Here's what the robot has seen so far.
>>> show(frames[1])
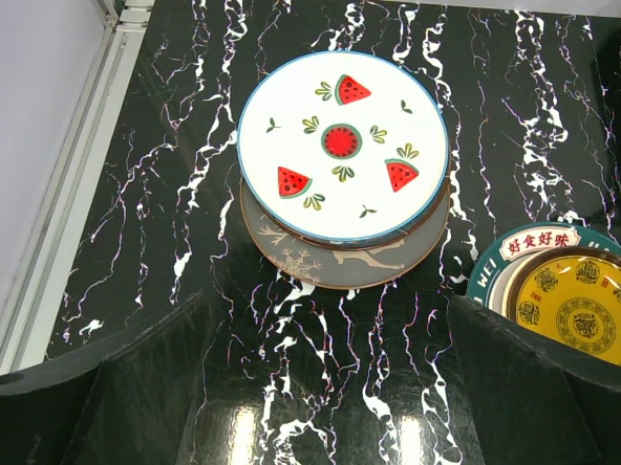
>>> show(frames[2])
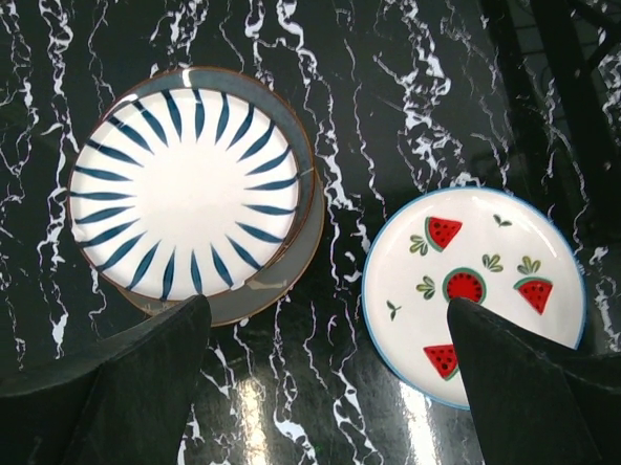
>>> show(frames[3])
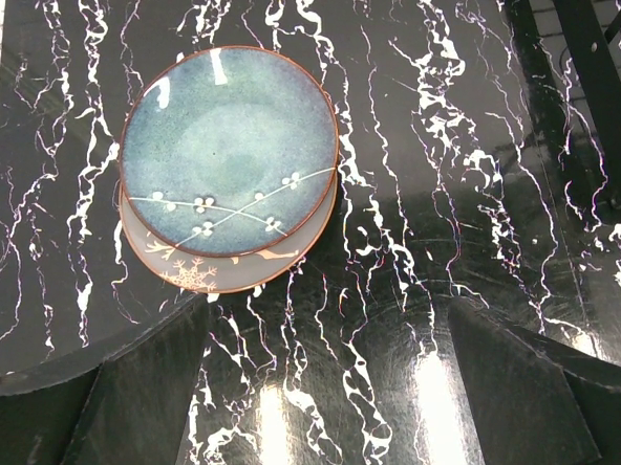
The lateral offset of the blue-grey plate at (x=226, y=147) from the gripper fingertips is 4.3 inches to the left.
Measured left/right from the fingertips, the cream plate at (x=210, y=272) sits 4.6 inches to the left.
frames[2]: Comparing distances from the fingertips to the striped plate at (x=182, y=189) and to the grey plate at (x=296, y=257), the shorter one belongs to the grey plate.
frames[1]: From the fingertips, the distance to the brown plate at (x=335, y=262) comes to 9.9 inches.
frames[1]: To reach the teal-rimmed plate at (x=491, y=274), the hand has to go right.
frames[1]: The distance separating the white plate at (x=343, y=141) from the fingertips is 11.6 inches.
